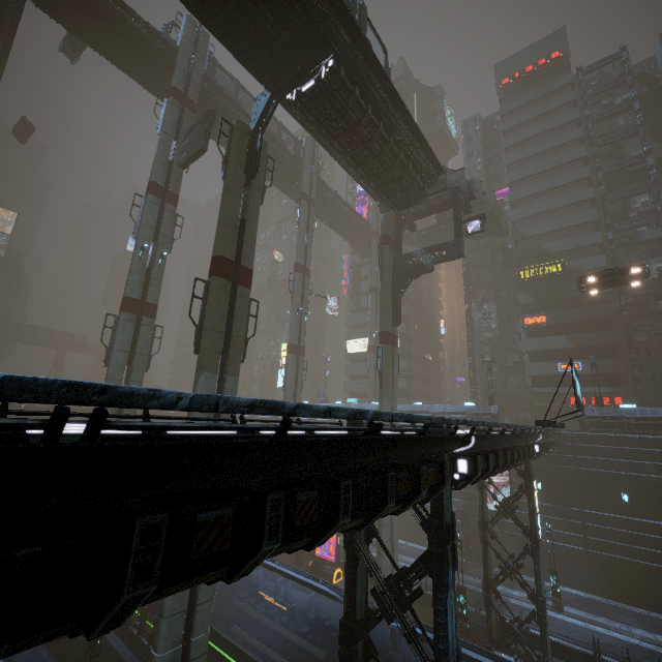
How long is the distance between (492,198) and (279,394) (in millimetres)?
52937

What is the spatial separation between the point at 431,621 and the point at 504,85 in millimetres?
64935

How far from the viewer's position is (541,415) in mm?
40469

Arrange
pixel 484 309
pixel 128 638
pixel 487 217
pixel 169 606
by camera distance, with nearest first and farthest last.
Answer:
pixel 169 606, pixel 128 638, pixel 487 217, pixel 484 309

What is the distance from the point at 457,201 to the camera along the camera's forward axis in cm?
2728

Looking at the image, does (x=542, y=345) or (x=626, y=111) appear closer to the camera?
(x=542, y=345)

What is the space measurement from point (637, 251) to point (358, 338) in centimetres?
3772

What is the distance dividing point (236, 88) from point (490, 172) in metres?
39.0

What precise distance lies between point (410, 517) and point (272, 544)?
1454 inches

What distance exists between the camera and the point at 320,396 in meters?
63.4

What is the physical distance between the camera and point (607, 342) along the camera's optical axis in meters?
35.7

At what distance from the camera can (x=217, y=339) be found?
1497cm

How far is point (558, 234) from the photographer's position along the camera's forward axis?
41.4 meters

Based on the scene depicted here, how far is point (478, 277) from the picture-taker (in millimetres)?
47656

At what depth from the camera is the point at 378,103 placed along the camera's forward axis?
18547 mm

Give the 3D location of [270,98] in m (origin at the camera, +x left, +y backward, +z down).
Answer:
(3.16, -17.31, -12.15)

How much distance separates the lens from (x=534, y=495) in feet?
61.3

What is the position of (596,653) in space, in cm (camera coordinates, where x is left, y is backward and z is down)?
(-1425, -1778, 1731)

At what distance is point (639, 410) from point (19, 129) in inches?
2991

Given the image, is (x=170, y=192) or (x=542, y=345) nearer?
(x=170, y=192)

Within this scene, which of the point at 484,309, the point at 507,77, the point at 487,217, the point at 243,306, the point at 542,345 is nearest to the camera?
the point at 243,306

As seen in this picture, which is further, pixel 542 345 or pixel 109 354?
pixel 542 345

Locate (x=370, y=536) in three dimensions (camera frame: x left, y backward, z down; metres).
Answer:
(-1.20, -10.01, 6.21)
